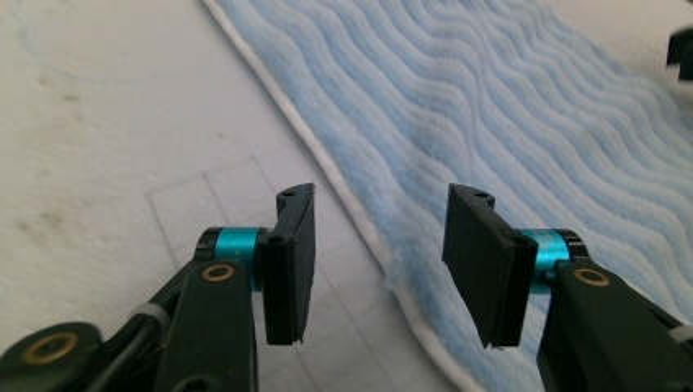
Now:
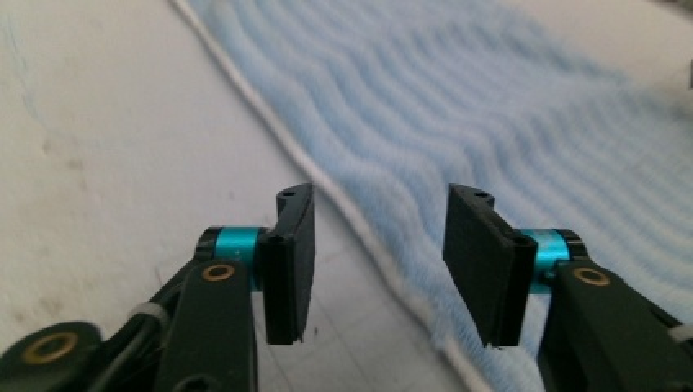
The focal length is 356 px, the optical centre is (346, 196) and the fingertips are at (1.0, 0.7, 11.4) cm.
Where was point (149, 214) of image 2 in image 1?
[142, 146]
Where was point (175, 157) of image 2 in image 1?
[168, 97]
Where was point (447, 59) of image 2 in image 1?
[432, 23]
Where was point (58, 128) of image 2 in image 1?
[53, 63]
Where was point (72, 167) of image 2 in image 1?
[68, 100]
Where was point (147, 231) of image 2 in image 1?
[141, 160]
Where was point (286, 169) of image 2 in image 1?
[274, 116]
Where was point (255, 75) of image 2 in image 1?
[245, 25]
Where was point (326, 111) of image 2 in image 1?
[313, 66]
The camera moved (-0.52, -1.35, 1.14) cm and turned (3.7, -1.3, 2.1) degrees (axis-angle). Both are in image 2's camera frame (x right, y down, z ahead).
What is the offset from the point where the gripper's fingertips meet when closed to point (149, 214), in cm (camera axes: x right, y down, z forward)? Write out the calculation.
In image 1: (142, 146)
Lens distortion: small
Corrected for the turn = (142, 146) rotated by (-3.7, 1.3, -2.1) degrees = (153, 177)
Parallax in y = 177 - 214 = -37 px
Pixels from centre = 177 - 196 = -19 px
Depth = (focal length × move down - pixels from centre × move ahead) / parallax = (356 × (-1.35) - (-19) × 1.14) / (-37) = (-480.6 - (-21.66)) / (-37) = -458.94 / (-37) = 12.4 cm
Right of the camera = (x - centre x) × depth / focal length = (149 - 346) × 12.4 / 356 = -6.9 cm
Down from the camera = (y - centre y) × depth / focal length = (214 - 196) × 12.4 / 356 = 0.6 cm
From the fingertips = (right, down, depth) - fingertips = (-6.9, 0.6, 12.4) - (1.0, 0.7, 11.4) = (-7.9, -0.1, 1.0) cm
Between the fingers? no
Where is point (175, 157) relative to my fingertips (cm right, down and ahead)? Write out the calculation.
In image 1: (168, 97)
Lens distortion: small
Corrected for the turn = (168, 97) rotated by (-3.7, 1.3, -2.1) degrees = (178, 129)
Parallax in y = 129 - 157 = -28 px
Pixels from centre = 129 - 196 = -67 px
Depth = (focal length × move down - pixels from centre × move ahead) / parallax = (356 × (-1.35) - (-67) × 1.14) / (-28) = (-480.6 - (-76.38)) / (-28) = -404.22 / (-28) = 14.4 cm
Right of the camera = (x - centre x) × depth / focal length = (175 - 346) × 14.4 / 356 = -6.9 cm
Down from the camera = (y - centre y) × depth / focal length = (157 - 196) × 14.4 / 356 = -1.6 cm
From the fingertips = (right, down, depth) - fingertips = (-6.9, -1.6, 14.4) - (1.0, 0.7, 11.4) = (-7.9, -2.3, 3.0) cm
Between the fingers? no
